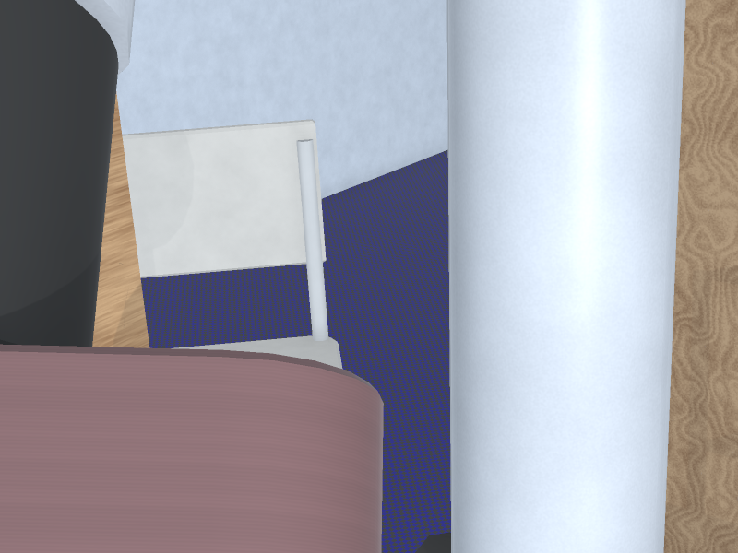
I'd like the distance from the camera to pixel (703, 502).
165.9 centimeters
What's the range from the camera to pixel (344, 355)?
340.4 centimeters
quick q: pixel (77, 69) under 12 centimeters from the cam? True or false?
False
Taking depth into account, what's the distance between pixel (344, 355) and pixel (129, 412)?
323.9 centimeters
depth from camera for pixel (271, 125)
219.5 centimeters
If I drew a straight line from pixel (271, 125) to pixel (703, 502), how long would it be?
95.4 centimeters
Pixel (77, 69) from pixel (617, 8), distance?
15.4 centimeters
